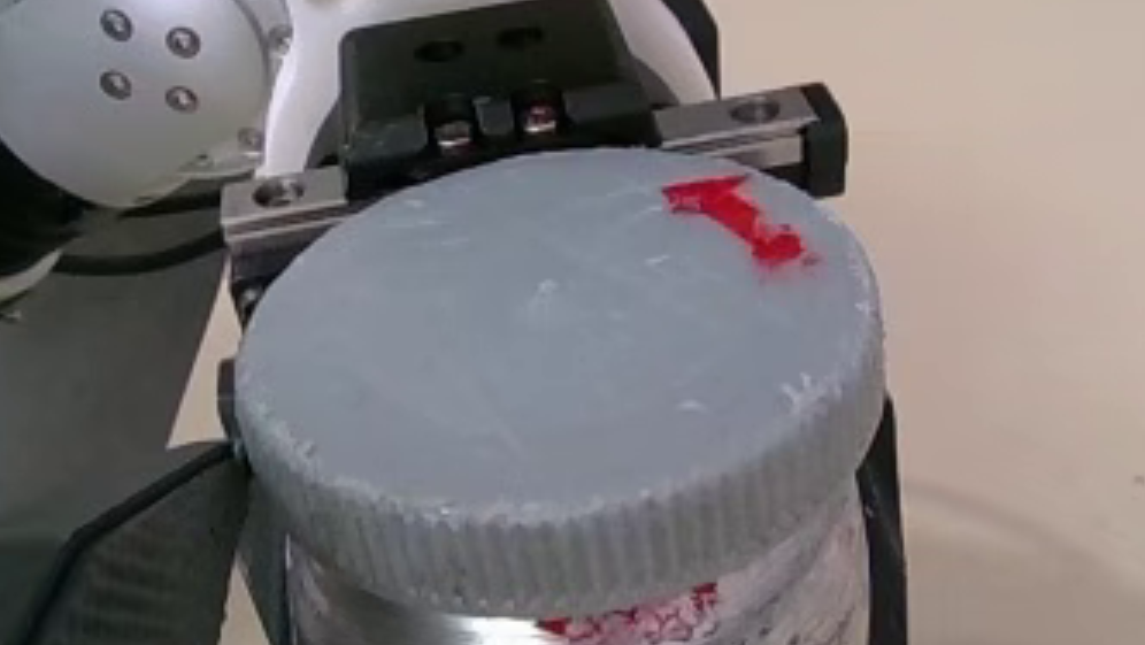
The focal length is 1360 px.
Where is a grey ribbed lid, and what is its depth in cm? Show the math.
Pixel: (560, 381)
Edge pixels: (239, 416), (880, 352)
Size in pixels = √((880 − 239)² + (416 − 352)²) = 644 px
Actual size ≈ 4.5 cm
Distance from the camera = focal length × actual size ÷ size in pixels = 1360 × 4.5 ÷ 644 = 9.5 cm
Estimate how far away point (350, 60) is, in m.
0.166
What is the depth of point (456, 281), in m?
0.105
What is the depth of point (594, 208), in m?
0.113
